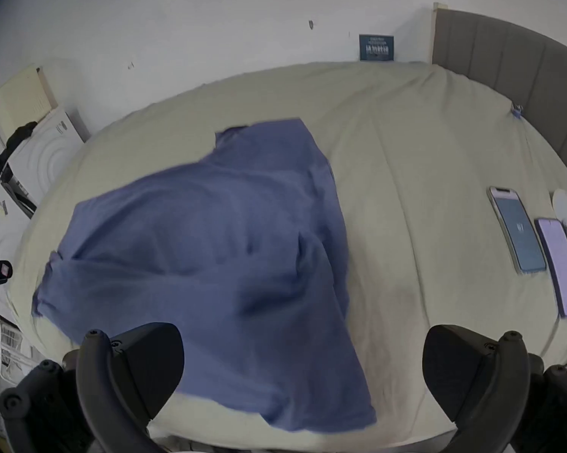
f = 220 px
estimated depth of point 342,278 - 20.7 centimeters
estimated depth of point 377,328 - 17.7 centimeters
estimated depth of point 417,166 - 27.9 centimeters
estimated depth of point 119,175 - 46.0 centimeters
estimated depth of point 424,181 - 26.2 centimeters
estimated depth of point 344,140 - 34.4 centimeters
